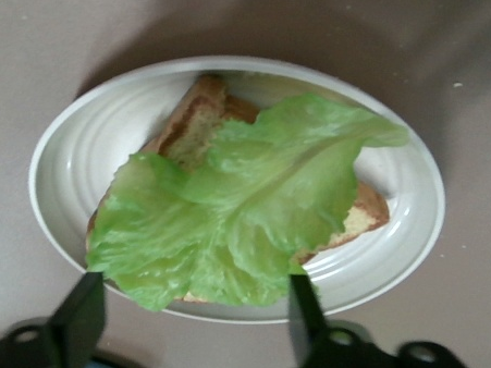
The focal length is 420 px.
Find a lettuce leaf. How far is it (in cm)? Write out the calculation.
Location: (217, 232)
Endpoints: (221, 128), (282, 296)
Size in the image = √((282 - 221)² + (296 - 128)²) = 179 px
Actual size ≈ 6.9 cm
Depth = focal length · actual size / size in the image = 420 · 6.9 / 179 = 16.2 cm
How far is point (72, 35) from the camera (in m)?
0.172
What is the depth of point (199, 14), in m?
0.162
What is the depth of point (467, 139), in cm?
19.2
